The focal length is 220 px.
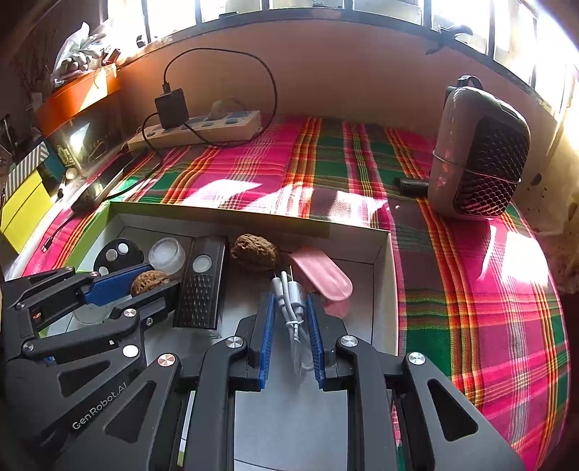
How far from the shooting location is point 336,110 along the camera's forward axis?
34.6 centimetres

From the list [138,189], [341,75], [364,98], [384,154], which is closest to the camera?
[138,189]

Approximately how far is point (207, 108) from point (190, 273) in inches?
15.93

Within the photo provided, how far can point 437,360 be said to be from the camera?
0.10 metres

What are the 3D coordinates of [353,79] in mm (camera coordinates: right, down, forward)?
(112, -278, 293)

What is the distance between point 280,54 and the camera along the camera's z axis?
0.923 ft

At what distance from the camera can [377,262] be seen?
141mm

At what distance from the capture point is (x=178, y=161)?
0.27 metres

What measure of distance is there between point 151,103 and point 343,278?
1.803 ft

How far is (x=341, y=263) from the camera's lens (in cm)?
15.1

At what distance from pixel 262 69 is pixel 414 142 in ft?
0.96

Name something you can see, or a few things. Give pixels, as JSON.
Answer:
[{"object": "bundled white cable", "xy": [293, 322]}]

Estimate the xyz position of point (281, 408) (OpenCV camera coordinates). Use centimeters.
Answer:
(-0.3, 8.8, 9.5)

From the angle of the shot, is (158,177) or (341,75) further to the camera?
(341,75)

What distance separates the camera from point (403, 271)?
0.15 metres

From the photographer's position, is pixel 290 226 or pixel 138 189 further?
pixel 138 189

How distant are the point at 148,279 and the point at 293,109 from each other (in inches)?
14.78

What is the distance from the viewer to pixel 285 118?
0.36m
